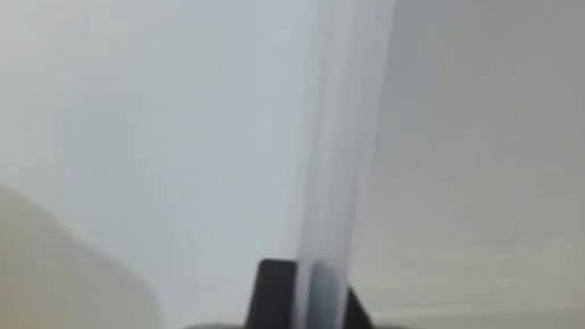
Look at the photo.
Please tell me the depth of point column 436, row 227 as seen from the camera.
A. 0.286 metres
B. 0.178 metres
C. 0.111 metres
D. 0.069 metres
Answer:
A.
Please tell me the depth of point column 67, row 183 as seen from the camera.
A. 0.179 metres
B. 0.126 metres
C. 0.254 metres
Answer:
C.
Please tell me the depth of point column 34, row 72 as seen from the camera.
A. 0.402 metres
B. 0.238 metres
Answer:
B.
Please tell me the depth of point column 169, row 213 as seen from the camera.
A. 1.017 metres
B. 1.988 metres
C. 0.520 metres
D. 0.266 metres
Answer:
D.
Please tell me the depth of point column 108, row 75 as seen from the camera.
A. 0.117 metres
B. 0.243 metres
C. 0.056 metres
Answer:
B.
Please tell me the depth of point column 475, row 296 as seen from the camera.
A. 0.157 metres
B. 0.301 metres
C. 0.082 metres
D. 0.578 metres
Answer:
B.
